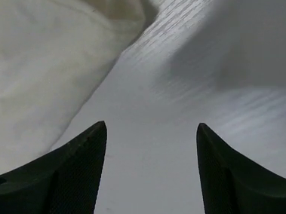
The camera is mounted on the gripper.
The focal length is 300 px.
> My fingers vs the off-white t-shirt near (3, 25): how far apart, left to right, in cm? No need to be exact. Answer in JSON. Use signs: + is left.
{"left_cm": 10}
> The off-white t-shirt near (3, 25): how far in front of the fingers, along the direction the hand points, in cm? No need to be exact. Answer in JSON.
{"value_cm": 8}
